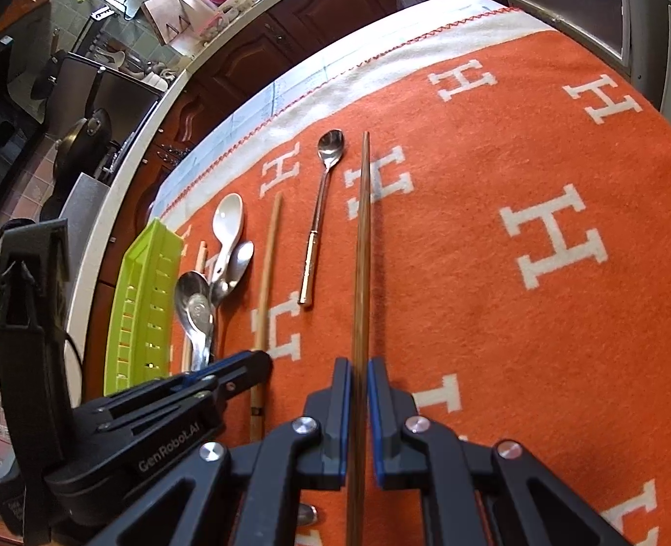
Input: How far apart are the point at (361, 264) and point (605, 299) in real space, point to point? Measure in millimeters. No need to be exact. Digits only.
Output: 120
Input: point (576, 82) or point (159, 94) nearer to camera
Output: point (576, 82)
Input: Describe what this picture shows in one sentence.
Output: Black robot grippers reach over an orange cloth with white H patterns, where spoons, wooden sticks and a green basket are laid out in a kitchen.
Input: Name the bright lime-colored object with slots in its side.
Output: A plastic basket
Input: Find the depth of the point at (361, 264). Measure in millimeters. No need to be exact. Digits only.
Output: 151
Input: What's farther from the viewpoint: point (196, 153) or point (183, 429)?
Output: point (196, 153)
